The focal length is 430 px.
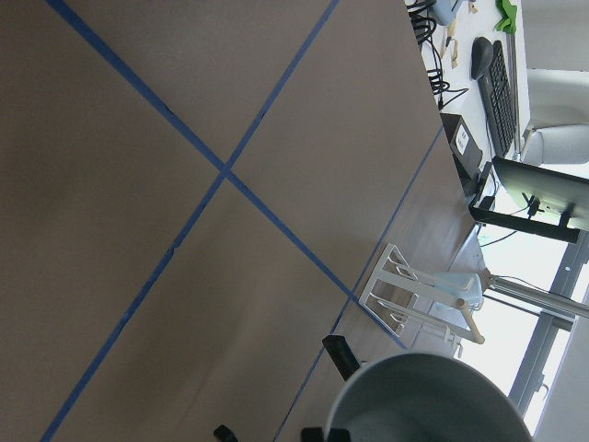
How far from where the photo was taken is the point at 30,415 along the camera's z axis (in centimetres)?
38.5

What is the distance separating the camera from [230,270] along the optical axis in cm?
52.6

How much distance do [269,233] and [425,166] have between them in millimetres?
439

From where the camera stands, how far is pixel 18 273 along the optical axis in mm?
347

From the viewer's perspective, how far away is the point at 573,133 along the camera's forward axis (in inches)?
88.85

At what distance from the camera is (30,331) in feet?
1.200

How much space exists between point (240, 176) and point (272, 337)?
260 mm

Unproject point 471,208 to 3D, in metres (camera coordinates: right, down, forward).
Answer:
(0.545, -0.046, 1.321)

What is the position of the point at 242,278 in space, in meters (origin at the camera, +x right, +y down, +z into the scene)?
(-0.067, 0.070, 0.547)

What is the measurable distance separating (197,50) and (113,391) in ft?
1.171

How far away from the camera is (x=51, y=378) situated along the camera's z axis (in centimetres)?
39.1

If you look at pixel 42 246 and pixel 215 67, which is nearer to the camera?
pixel 42 246

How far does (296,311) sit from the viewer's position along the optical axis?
2.155 feet

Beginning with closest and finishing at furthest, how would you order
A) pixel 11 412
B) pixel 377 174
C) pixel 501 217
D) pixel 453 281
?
pixel 11 412
pixel 377 174
pixel 453 281
pixel 501 217

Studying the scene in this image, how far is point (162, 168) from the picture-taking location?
1.376 feet

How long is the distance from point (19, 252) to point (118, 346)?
0.143 m

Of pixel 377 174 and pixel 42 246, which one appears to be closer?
pixel 42 246

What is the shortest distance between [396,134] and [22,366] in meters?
0.619

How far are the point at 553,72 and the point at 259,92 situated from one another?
2.207 metres

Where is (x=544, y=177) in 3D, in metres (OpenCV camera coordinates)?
(0.593, -0.110, 1.016)

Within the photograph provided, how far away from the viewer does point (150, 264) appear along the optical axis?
43.9 centimetres

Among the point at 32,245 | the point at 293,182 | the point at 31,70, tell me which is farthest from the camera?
the point at 293,182

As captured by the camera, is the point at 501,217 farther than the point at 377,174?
Yes
